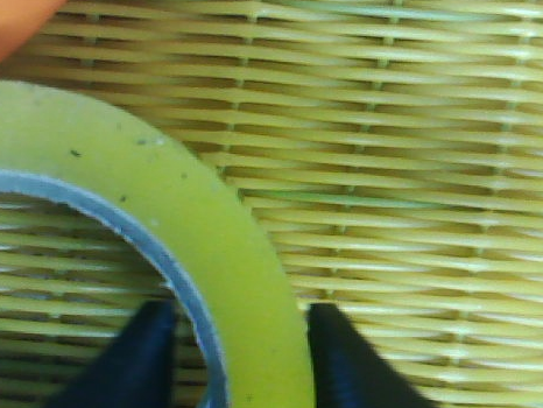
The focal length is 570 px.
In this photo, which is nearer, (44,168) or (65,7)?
(44,168)

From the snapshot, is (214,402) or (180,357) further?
(180,357)

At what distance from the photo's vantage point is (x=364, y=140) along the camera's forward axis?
0.146 metres

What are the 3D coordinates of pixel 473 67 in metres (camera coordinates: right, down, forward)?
(0.050, -0.034, 0.147)

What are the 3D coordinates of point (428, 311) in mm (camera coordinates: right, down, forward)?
(40, 28, 150)

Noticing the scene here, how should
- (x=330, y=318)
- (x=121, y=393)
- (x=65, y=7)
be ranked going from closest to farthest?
(x=121, y=393) → (x=330, y=318) → (x=65, y=7)

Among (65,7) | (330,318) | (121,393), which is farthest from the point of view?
(65,7)

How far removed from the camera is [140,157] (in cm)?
9.5

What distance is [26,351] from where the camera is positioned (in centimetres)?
14.3

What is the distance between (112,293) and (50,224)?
2.3 centimetres

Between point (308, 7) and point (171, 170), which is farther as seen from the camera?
point (308, 7)

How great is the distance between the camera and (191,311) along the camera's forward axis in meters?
0.096

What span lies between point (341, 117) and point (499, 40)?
43 millimetres

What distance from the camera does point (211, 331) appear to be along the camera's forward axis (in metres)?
0.095

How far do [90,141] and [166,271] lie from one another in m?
0.025

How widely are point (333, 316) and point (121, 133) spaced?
2.03 inches

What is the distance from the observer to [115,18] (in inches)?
5.37

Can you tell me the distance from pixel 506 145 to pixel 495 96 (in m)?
0.013

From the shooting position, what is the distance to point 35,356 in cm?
14.3

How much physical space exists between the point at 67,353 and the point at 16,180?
6.6cm

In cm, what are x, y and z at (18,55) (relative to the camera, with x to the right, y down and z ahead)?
(-6.1, -3.6, 13.6)

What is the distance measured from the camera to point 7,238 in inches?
5.48

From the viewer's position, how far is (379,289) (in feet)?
0.488
